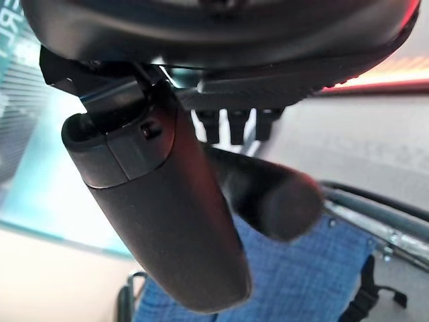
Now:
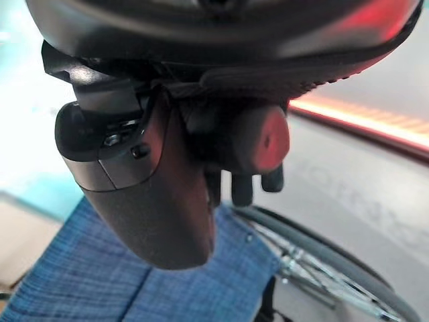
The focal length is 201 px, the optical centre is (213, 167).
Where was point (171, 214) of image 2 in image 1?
on the gripper
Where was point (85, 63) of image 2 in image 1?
on the gripper
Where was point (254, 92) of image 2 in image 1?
on the gripper
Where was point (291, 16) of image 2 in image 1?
on the gripper
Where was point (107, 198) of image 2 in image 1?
on the gripper
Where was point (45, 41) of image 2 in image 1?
on the gripper
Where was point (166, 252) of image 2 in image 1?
on the gripper
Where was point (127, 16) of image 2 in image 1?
on the gripper
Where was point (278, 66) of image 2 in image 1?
on the gripper
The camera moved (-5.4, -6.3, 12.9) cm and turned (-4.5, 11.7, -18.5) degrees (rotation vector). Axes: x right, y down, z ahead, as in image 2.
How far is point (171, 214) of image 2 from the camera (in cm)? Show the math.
In image 1: it moves with the camera, so can't triangulate
Estimated depth ≈ 6.9 cm
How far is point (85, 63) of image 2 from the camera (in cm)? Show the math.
In image 1: it moves with the camera, so can't triangulate
Estimated depth ≈ 5.2 cm
